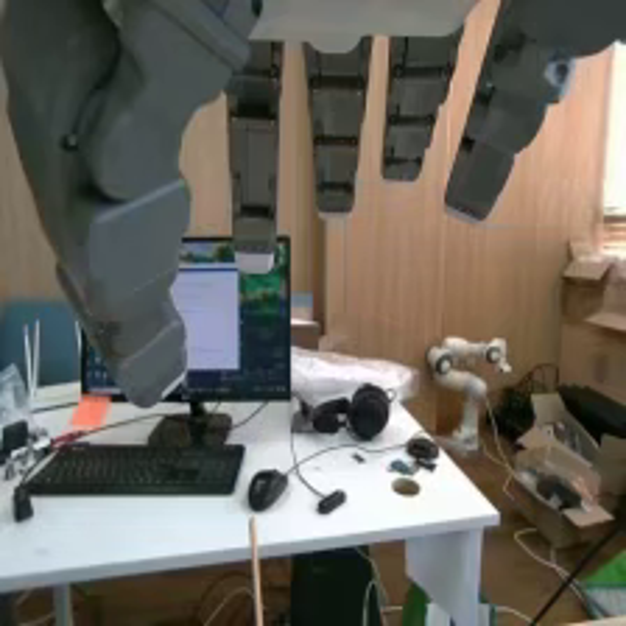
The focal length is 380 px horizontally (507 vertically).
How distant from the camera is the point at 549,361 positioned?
308.4 centimetres

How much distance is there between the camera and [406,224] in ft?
8.63

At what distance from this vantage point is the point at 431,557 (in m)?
0.77

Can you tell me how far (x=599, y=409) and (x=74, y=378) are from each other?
3.21 m

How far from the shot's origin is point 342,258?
2.54 meters

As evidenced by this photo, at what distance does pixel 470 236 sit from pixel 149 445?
2514 millimetres

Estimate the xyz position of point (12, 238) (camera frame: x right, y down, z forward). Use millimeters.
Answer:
(-1941, -350, 2420)

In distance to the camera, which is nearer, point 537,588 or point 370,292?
point 537,588

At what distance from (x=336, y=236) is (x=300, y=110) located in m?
0.71

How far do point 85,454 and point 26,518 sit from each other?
18.5cm

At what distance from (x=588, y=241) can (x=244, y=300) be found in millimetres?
3146

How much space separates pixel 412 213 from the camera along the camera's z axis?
2636mm

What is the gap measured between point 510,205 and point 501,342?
0.81m

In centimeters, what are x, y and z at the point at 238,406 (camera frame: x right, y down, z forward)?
(-24.0, 22.0, 117.8)

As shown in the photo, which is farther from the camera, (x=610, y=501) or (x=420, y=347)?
(x=420, y=347)

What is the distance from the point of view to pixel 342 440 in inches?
39.65

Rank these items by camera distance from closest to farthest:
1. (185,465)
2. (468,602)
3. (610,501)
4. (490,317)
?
(468,602), (185,465), (610,501), (490,317)

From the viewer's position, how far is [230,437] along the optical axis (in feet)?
3.30

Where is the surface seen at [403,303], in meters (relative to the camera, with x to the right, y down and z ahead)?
(0.605, -0.045, 2.678)

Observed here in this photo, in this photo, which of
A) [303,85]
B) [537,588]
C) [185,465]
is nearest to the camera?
[185,465]

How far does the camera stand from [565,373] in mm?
3054

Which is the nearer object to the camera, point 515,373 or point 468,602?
point 468,602

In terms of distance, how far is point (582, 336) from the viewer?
2.92 meters
